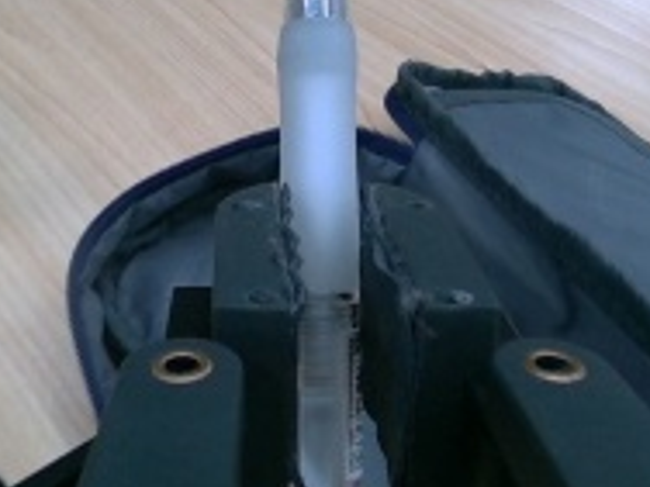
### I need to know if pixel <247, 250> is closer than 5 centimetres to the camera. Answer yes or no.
no

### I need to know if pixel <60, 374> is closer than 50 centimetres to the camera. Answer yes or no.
yes

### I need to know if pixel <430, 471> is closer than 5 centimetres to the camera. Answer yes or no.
no

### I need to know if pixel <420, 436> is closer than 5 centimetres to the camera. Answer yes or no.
no

